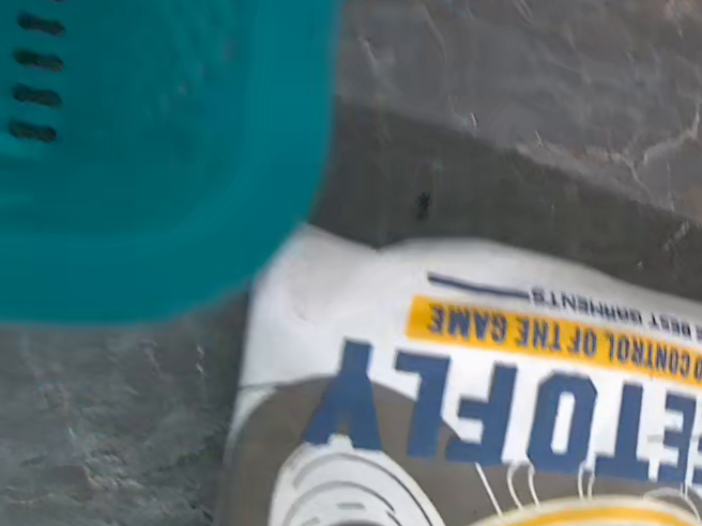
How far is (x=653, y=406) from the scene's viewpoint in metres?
0.214

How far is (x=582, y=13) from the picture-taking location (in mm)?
287

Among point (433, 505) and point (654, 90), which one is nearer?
point (433, 505)

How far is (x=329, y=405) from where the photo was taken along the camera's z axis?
0.197 m

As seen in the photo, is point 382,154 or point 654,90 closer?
point 382,154

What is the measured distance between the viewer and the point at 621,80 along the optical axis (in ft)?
0.945

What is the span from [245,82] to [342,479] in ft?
0.319

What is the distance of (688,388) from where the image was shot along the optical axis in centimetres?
22.0

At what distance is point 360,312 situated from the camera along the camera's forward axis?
0.201m

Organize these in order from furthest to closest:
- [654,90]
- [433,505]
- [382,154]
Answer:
1. [654,90]
2. [382,154]
3. [433,505]

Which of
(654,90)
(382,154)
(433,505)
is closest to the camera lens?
(433,505)

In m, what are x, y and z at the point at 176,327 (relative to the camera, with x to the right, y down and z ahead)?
(-0.046, 0.019, 0.239)

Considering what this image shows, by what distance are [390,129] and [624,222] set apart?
0.098m

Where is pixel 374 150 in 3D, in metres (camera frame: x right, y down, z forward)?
(0.010, -0.035, 0.260)

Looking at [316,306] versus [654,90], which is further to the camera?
[654,90]

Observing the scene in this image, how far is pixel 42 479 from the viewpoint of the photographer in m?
0.227

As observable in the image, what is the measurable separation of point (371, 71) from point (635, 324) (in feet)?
0.395

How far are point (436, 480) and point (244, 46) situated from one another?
4.41 inches

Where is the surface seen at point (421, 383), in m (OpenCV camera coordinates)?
(0.019, 0.031, 0.201)

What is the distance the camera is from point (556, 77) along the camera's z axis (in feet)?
0.921

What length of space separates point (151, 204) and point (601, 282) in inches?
5.27

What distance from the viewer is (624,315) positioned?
0.709ft

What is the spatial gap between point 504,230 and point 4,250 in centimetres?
17.0
